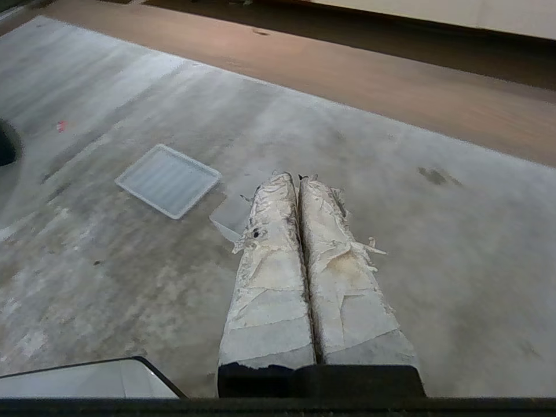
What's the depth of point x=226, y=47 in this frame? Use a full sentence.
Point x=226, y=47 appears at a camera distance of 1.501 m.

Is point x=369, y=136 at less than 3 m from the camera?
Yes.

